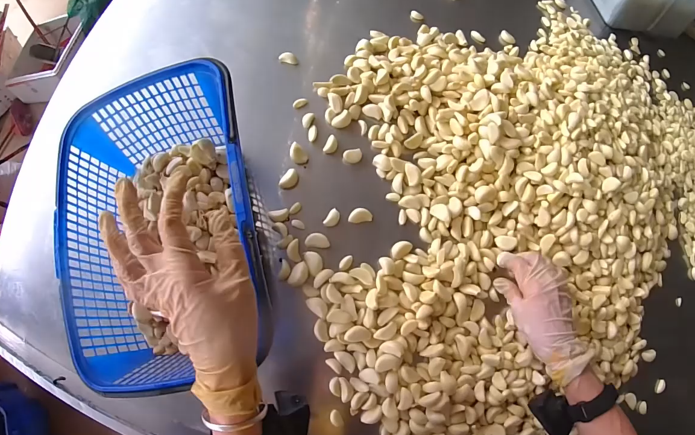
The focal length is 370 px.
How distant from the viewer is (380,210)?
49.9 cm

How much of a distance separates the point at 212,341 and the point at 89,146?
1.121ft

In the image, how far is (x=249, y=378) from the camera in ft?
0.81

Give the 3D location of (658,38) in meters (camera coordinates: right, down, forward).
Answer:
(0.792, -0.500, 0.632)

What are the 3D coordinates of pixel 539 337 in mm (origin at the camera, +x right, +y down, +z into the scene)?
(213, 134, 360)

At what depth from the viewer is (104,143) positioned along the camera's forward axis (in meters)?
0.41

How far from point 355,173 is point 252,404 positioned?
34.3 cm

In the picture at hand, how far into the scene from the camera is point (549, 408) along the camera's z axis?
0.34 metres

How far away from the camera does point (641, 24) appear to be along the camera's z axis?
1.909ft

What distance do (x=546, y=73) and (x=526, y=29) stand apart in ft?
0.54

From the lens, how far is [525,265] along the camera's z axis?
1.326 ft

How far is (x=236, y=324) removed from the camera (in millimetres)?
241

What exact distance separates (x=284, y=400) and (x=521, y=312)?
0.28m

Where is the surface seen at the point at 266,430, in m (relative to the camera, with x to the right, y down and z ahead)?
(-0.075, 0.180, 0.276)

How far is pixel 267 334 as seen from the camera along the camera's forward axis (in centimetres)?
30.0

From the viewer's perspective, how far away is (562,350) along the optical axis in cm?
34.2

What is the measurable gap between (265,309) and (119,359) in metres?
0.22
